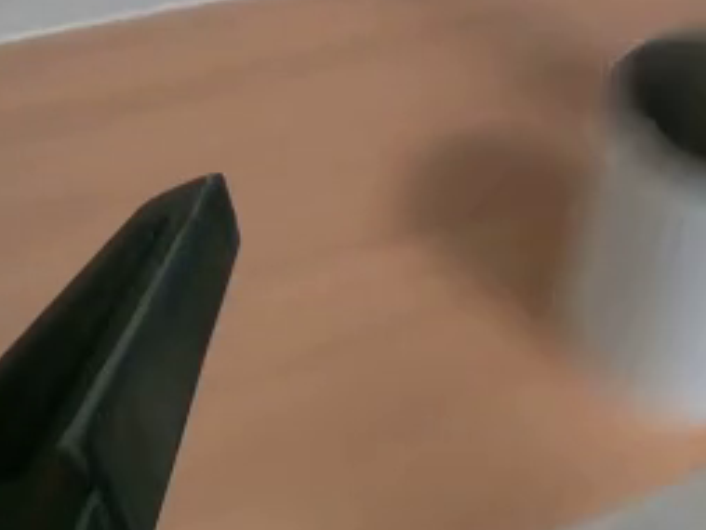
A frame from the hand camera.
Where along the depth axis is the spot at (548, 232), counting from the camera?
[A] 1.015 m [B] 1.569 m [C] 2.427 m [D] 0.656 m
D

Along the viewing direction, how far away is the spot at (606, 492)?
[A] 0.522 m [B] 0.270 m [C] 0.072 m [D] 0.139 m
A

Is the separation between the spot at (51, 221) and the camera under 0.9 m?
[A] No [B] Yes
B

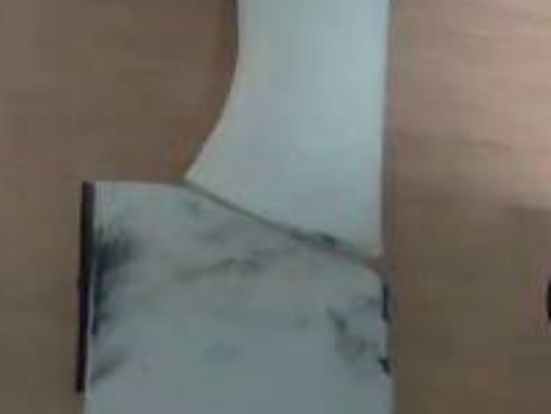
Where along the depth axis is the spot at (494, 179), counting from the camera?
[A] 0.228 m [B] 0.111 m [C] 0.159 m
C

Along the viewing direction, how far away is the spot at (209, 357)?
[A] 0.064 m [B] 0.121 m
B

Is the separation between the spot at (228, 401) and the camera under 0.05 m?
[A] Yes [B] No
B

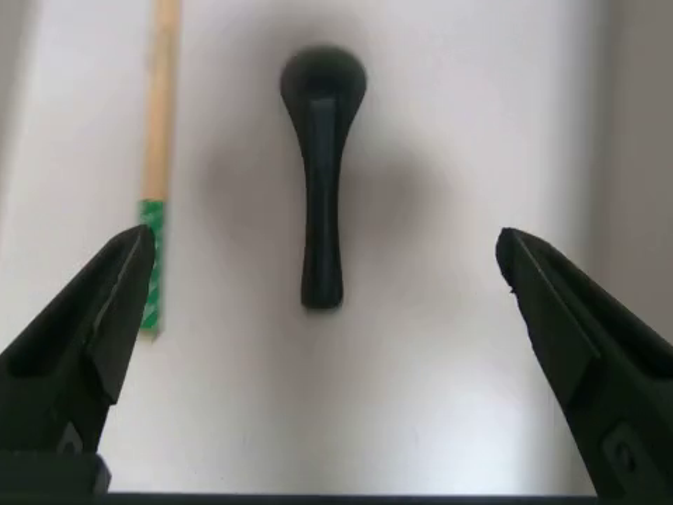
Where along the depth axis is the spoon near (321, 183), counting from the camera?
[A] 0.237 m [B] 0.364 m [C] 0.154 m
A

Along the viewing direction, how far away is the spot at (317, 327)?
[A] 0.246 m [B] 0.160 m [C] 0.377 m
A

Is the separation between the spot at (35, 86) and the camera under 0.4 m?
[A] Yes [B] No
A

